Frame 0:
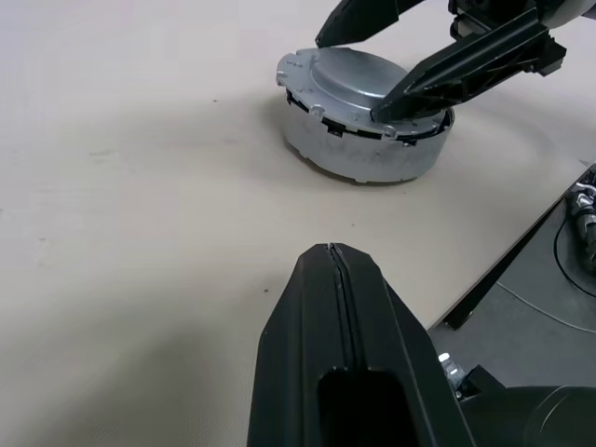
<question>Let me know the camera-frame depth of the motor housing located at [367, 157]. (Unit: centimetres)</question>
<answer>approx. 17.1cm</answer>
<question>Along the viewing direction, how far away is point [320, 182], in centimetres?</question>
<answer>approx. 18.4cm</answer>
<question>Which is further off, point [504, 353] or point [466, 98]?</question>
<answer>point [504, 353]</answer>
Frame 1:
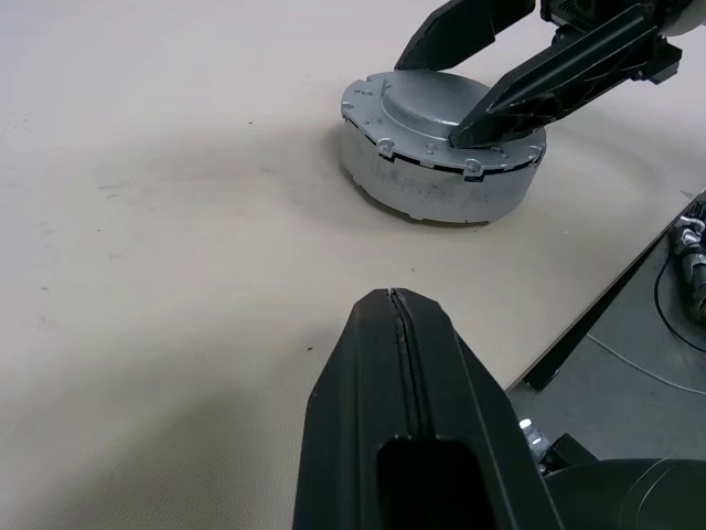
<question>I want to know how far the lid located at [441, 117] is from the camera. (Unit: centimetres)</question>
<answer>approx. 16.9cm</answer>
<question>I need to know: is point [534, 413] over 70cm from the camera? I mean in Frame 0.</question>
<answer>no</answer>
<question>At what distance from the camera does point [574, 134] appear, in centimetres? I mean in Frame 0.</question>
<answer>approx. 24.5cm</answer>
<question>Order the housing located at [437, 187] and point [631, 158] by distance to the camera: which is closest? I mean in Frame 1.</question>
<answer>the housing located at [437, 187]</answer>
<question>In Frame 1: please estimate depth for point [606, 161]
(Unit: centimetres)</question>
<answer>approx. 23.3cm</answer>
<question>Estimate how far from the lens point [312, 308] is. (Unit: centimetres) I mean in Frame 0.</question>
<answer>approx. 6.6cm</answer>
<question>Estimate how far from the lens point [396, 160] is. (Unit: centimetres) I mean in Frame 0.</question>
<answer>approx. 17.3cm</answer>
